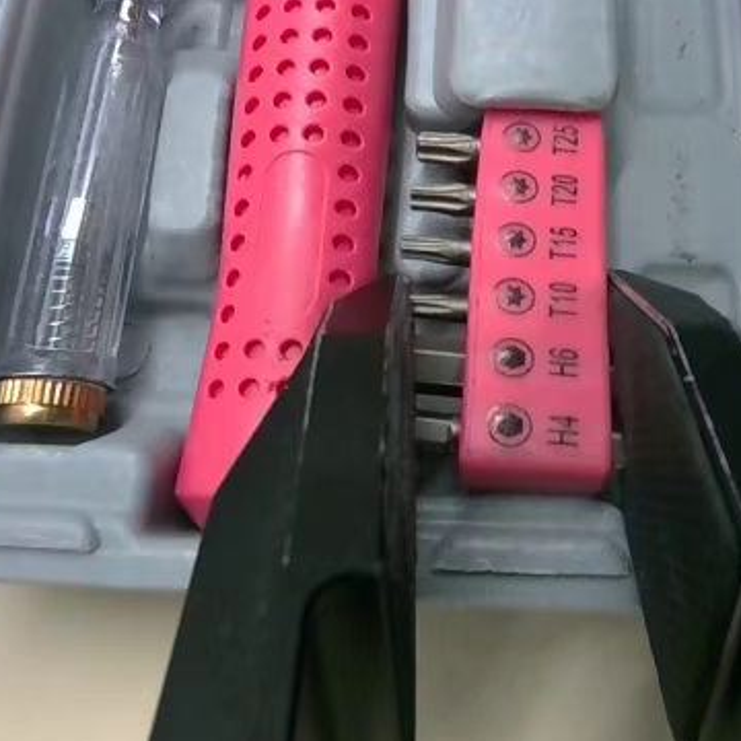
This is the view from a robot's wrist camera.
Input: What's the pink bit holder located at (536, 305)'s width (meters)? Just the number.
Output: 0.016
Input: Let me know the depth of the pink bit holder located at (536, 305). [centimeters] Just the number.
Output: 9.5
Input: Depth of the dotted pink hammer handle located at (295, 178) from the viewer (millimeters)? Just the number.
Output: 98
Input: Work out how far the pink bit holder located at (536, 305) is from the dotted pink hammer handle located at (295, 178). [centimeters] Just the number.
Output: 3.3
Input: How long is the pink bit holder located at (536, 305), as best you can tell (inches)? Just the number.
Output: 1.9
